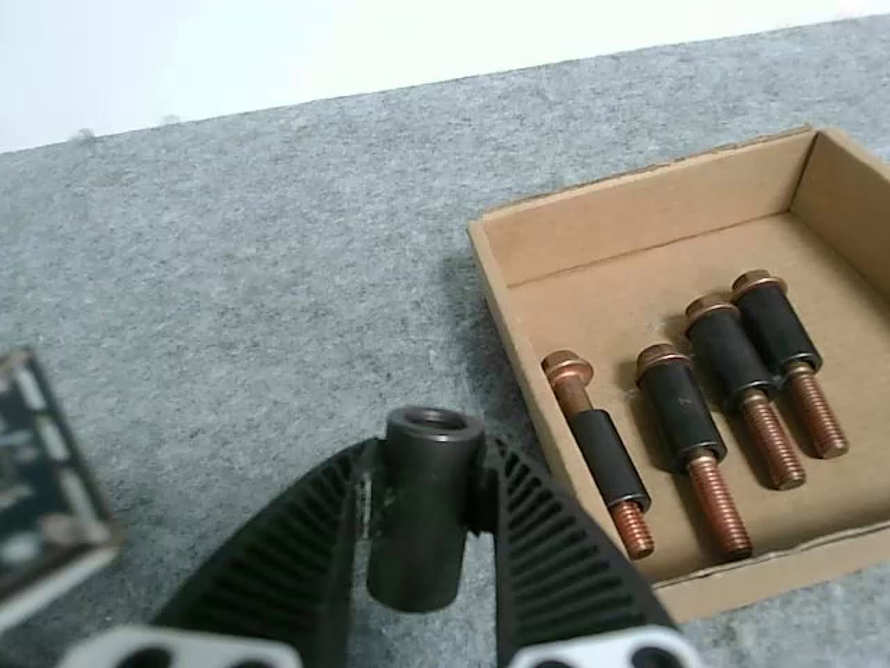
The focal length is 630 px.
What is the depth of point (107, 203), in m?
0.371
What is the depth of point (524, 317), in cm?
25.6
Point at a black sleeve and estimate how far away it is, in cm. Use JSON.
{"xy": [422, 521], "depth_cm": 11.9}
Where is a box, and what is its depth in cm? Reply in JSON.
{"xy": [654, 230], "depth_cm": 26.7}
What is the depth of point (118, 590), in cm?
20.0
